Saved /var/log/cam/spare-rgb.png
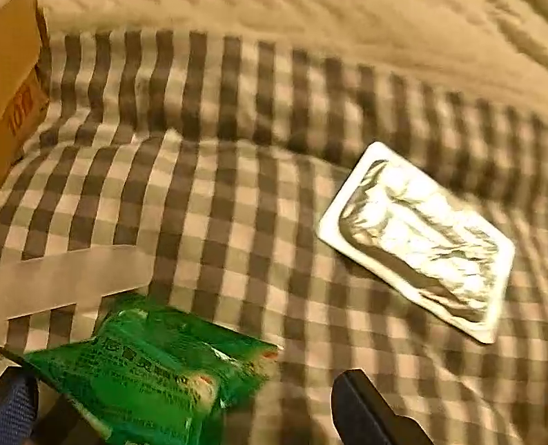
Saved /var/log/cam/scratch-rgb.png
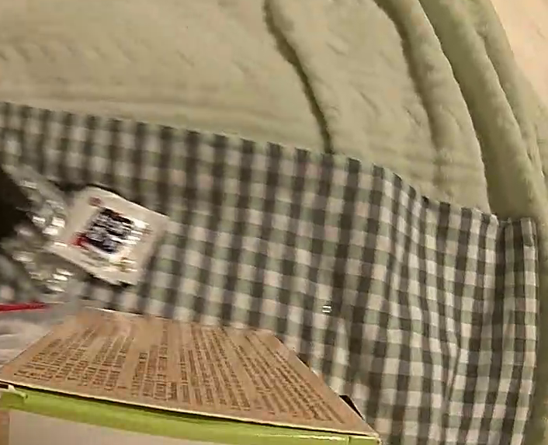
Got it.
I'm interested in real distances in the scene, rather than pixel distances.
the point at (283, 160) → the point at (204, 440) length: 26.3 centimetres
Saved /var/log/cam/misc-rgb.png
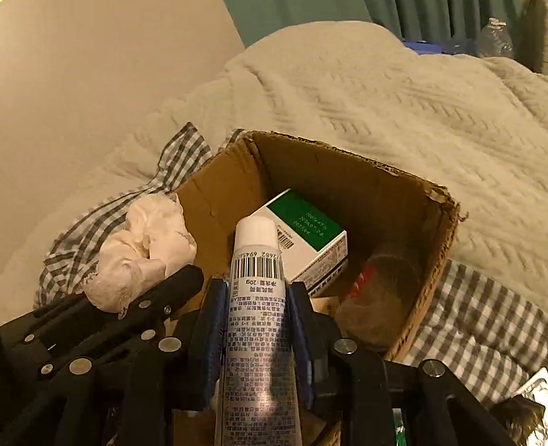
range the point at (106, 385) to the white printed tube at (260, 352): 5.3 centimetres
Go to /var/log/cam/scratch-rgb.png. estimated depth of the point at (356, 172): 33.0 centimetres
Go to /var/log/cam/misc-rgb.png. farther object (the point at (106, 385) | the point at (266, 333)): the point at (266, 333)
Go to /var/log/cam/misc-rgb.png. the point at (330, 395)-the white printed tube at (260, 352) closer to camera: the point at (330, 395)
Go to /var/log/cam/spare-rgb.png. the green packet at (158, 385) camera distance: 10.0 centimetres
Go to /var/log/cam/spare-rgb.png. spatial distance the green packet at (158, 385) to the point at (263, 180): 10.7 centimetres
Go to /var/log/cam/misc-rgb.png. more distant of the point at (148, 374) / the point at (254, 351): the point at (254, 351)
